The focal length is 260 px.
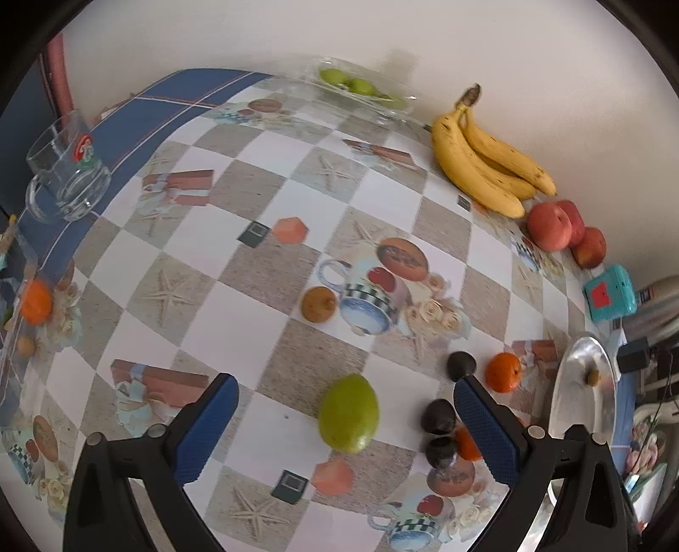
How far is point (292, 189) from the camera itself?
0.234 metres

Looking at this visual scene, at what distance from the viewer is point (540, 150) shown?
28.7cm

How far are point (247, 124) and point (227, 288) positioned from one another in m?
0.223

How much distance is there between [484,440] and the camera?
0.246ft

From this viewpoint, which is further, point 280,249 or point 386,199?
point 386,199

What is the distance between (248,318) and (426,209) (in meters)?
0.209

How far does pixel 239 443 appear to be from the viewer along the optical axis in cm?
15.2

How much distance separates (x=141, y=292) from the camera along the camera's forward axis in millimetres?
170

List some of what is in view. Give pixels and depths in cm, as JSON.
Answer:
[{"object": "green fruit", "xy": [349, 413], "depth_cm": 14.6}, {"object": "tablecloth", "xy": [238, 323], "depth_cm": 18.3}]

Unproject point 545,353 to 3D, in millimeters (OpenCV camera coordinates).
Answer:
(239, 64, 237)

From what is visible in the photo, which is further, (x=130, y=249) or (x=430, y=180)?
(x=430, y=180)

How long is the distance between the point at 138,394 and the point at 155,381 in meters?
0.021

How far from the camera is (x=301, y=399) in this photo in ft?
0.571

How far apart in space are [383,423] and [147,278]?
0.226 m

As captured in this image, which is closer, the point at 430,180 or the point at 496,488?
the point at 496,488

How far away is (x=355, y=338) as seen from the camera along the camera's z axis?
0.654 feet

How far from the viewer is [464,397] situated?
9.6cm

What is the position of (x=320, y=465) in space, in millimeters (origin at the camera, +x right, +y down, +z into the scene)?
(-17, 118, 158)
